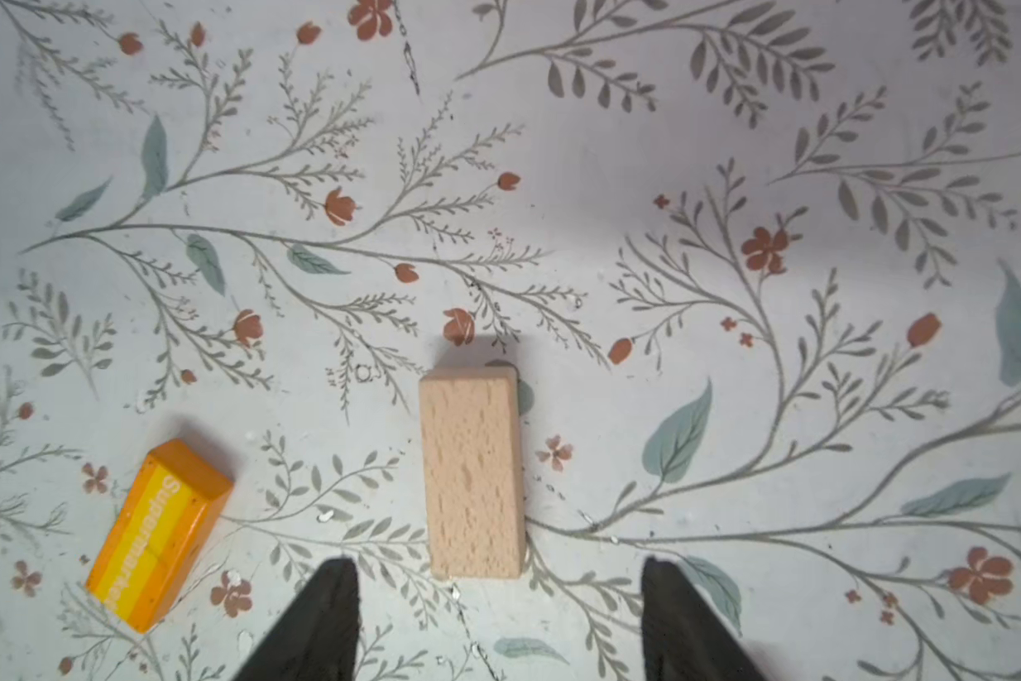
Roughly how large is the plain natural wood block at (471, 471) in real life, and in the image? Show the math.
Actual size ≈ 6.1 cm
Edge pixels: (466, 369), (478, 577)
Size in the image = √((478 - 466)² + (577 - 369)²) = 208 px
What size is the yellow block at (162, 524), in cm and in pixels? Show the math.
Actual size ≈ 6.1 cm
Edge pixels: (116, 613), (198, 456)
Size in the image = √((198 - 116)² + (613 - 456)²) = 177 px
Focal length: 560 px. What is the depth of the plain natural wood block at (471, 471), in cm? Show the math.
Distance from the camera = focal length · actual size / size in the image = 560 · 6.1 / 208 = 16.4 cm
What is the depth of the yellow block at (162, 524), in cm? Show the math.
Distance from the camera = focal length · actual size / size in the image = 560 · 6.1 / 177 = 19.3 cm
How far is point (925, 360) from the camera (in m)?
0.159
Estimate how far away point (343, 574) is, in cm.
9.0
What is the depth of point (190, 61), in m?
0.197
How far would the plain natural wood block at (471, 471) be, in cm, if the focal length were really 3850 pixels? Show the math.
Distance from the camera = focal length · actual size / size in the image = 3850 · 6.1 / 208 = 112.9 cm
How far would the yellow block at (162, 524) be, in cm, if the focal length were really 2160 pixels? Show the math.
Distance from the camera = focal length · actual size / size in the image = 2160 · 6.1 / 177 = 74.4 cm
